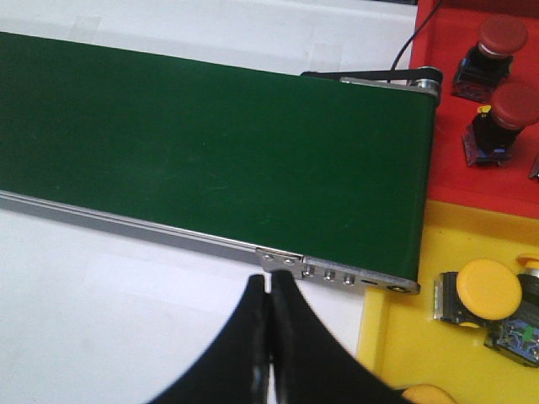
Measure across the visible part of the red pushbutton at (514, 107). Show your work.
True size ≈ 3.5 cm
Edge pixels: (514, 82), (514, 128)
Size in the image = 128 − 82 = 46 px
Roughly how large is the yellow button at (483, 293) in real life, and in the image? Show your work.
True size ≈ 3.6 cm
Edge pixels: (468, 309), (508, 269)
Size in the image = √((508 − 468)² + (309 − 269)²) = 57 px
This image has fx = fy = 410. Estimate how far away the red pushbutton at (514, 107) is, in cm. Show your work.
Depth = focal length × true size / size in the image = 410 × 3.5 / 46 = 31.2 cm
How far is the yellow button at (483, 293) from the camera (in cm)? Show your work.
Depth = focal length × true size / size in the image = 410 × 3.6 / 57 = 25.9 cm
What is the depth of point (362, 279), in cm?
28.1
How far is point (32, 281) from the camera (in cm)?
37.0
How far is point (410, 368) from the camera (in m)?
0.313
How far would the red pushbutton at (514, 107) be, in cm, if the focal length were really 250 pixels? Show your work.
Depth = focal length × true size / size in the image = 250 × 3.5 / 46 = 19.0 cm
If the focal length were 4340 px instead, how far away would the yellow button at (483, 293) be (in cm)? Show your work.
Depth = focal length × true size / size in the image = 4340 × 3.6 / 57 = 274.1 cm
